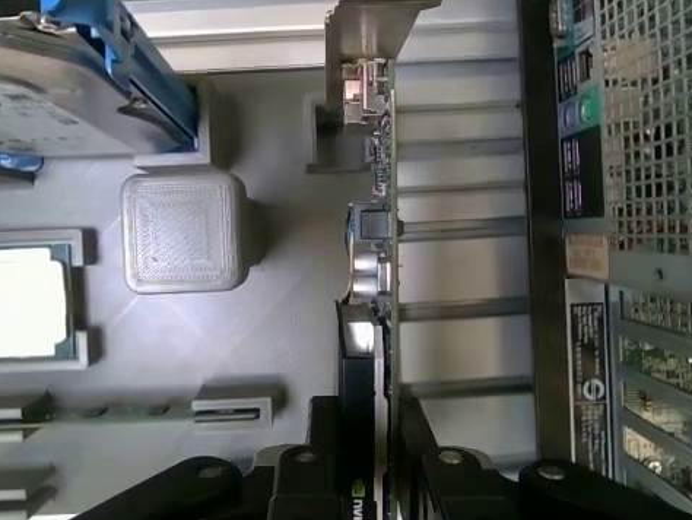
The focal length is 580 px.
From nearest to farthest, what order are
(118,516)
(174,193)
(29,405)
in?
(118,516), (174,193), (29,405)

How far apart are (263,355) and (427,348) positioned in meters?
0.080

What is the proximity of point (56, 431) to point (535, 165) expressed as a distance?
0.258m

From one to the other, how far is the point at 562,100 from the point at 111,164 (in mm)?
209

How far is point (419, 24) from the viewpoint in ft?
0.916

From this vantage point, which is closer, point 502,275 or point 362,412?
point 362,412

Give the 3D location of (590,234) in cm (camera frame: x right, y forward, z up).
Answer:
(10.1, 24.2, 1.1)

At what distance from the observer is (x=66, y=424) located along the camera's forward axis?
10.32 inches

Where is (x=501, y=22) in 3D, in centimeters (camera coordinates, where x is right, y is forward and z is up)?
(7.6, 28.1, 11.6)

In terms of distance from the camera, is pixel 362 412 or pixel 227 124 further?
pixel 227 124

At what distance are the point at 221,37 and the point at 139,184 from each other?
16.6 cm

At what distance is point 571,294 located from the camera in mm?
269

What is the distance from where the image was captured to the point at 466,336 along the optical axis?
0.287m

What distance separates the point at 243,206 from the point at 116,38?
0.169 ft

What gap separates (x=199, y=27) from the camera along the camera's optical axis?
27.4cm

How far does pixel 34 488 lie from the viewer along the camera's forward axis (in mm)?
260

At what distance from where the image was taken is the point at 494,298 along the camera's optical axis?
0.942 feet

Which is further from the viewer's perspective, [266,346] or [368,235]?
[266,346]

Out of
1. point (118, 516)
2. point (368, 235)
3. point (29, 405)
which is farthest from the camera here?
point (29, 405)

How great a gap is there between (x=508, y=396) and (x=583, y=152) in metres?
0.123

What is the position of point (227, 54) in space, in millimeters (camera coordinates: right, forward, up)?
(-58, 275, 100)

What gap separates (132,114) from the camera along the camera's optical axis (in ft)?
0.620

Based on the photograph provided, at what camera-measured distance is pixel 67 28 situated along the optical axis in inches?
4.82
